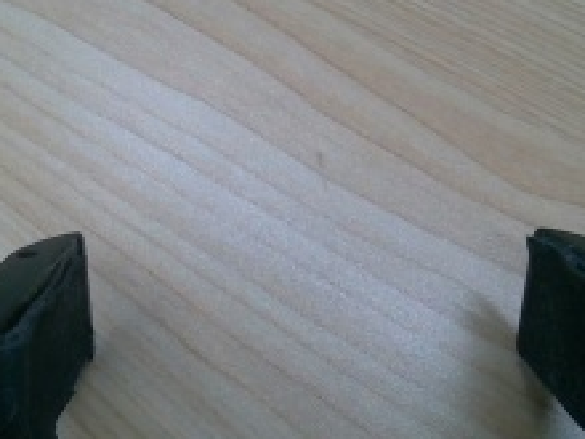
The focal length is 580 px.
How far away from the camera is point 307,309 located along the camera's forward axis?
10.7 centimetres

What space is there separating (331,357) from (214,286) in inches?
0.99

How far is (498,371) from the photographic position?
4.07 inches

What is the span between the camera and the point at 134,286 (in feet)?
0.352

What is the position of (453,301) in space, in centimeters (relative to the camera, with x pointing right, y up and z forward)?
(3.0, -1.5, 10.9)

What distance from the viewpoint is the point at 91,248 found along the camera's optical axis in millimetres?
111

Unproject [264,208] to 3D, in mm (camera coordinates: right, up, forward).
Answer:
(-6, 2, 117)

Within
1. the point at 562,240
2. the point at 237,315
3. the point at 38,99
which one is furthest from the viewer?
the point at 38,99

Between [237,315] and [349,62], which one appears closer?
[237,315]

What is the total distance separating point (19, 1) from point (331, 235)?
10.1 cm

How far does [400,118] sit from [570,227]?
0.136 feet

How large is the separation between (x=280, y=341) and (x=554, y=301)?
0.148ft

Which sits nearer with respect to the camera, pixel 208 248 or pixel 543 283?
pixel 543 283

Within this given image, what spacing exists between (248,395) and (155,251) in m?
0.033

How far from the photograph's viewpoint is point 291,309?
0.351 feet

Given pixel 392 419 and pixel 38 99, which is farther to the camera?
pixel 38 99

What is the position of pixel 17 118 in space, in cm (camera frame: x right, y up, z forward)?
(-6.2, 2.3, 12.5)

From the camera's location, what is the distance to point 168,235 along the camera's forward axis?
0.371 feet

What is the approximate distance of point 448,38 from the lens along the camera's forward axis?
14.4 cm

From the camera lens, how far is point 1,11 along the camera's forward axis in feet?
0.463

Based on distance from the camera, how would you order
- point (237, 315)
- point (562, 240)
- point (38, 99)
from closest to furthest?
point (562, 240) < point (237, 315) < point (38, 99)

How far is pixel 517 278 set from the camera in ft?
0.370

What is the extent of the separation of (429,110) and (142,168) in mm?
65
